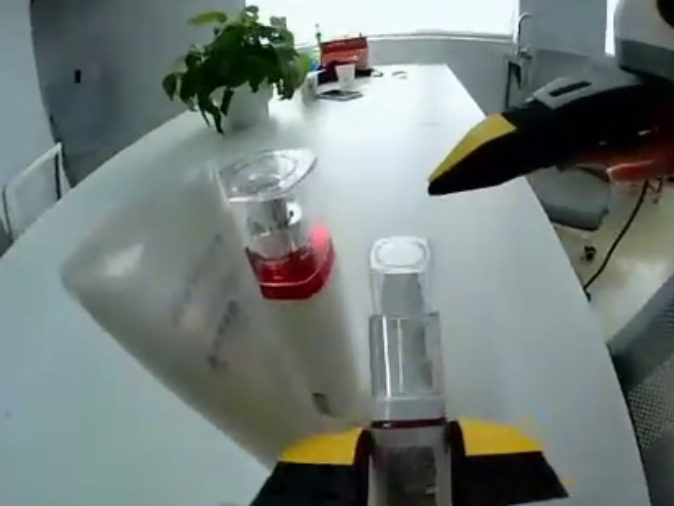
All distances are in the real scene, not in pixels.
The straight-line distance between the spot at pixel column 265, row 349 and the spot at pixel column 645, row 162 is 0.205 m.
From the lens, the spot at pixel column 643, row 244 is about 1.302 m away.
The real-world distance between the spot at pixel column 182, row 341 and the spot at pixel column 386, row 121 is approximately 0.719 m.
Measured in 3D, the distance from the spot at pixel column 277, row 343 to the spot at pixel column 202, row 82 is 0.843 m.
